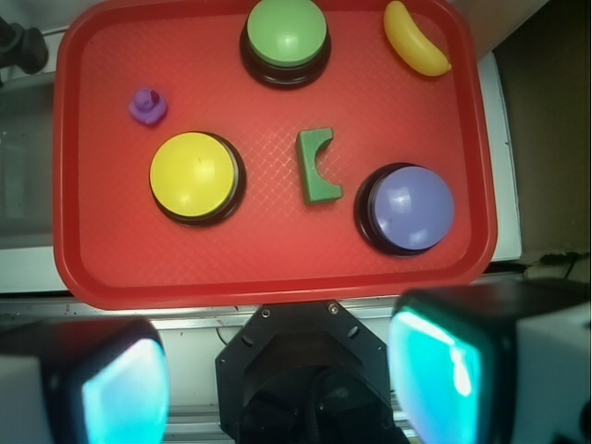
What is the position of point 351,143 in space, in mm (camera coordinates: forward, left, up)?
(288, -66, 78)

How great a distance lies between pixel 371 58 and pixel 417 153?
0.341 feet

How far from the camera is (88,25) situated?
27.7cm

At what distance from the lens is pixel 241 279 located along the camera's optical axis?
28.0 cm

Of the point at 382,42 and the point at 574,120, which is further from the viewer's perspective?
the point at 382,42

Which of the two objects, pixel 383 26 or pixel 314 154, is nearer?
pixel 314 154

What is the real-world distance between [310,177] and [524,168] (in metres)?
0.218

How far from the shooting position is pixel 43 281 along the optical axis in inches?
10.84

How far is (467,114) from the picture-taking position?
0.285 m

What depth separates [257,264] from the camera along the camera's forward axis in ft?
0.922

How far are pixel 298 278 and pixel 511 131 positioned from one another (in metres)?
0.265

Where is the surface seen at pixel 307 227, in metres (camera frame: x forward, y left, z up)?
(0.284, -0.024, -0.001)

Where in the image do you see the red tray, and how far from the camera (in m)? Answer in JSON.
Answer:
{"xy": [278, 288], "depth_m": 0.269}

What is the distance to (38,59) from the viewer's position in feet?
0.912

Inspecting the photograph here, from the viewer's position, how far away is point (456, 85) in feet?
0.964

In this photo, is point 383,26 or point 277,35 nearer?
point 277,35

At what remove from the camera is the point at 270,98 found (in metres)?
0.288

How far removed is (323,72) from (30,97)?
0.967 feet
